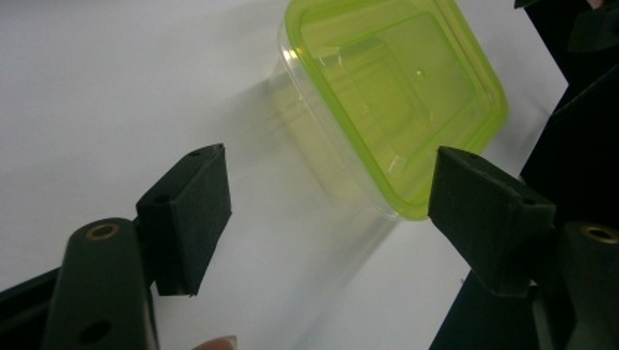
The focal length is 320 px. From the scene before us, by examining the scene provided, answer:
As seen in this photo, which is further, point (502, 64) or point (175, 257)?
point (502, 64)

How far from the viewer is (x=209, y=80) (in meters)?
0.15

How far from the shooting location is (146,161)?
0.13 metres

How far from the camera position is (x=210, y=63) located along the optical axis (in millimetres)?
158

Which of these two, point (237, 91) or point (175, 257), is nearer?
point (175, 257)

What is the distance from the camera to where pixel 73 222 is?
111 mm

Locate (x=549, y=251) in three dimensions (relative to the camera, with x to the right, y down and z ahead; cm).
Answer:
(5.4, 1.7, 7.1)

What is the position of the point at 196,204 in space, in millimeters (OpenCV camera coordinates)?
(-30, 8, 83)

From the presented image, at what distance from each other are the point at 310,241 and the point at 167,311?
0.07m

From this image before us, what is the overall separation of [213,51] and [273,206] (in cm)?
8.4

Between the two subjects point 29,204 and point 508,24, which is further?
point 508,24

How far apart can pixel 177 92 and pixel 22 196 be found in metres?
0.07

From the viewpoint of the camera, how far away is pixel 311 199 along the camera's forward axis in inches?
6.66

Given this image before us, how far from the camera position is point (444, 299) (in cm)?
20.5

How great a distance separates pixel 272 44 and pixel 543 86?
38.4cm

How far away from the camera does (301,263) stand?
0.16 meters

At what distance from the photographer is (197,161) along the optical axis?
0.303 feet
